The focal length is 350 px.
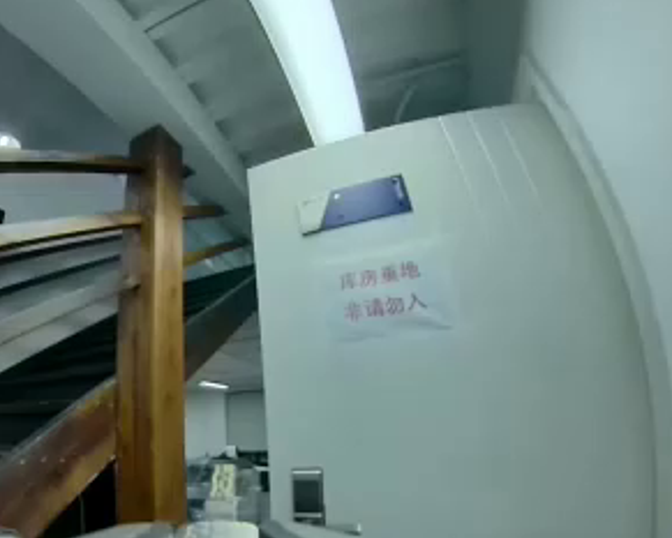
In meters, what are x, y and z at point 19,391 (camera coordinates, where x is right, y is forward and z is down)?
(-1.267, 0.973, 0.461)

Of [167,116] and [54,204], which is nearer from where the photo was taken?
[167,116]

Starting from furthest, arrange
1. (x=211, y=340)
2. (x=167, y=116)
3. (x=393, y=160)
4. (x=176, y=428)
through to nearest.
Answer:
(x=211, y=340), (x=167, y=116), (x=393, y=160), (x=176, y=428)

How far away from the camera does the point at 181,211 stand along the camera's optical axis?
46.18 inches

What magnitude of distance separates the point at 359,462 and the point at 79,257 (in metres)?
2.453

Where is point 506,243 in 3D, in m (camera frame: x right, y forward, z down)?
(0.398, 0.844, -0.067)

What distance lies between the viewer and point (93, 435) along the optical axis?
2.224 ft

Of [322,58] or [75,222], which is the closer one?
[75,222]

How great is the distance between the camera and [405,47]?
139.3cm

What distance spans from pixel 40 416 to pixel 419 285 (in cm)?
109.7

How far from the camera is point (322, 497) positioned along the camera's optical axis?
67.2 cm

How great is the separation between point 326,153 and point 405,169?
0.741ft

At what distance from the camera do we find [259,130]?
1.633m

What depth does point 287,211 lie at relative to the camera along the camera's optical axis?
98.0 centimetres

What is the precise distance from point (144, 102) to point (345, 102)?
688 mm

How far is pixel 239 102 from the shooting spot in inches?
57.75

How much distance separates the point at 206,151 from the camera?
4.520 ft

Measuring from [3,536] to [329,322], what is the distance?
76.6 cm

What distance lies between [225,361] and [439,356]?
152.78 inches

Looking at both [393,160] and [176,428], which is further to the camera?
[393,160]

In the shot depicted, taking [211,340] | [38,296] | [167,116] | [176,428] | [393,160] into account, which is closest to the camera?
[176,428]

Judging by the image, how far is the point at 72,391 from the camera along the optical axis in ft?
3.033

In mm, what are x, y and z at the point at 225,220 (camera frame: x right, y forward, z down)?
(-577, 1836, -275)
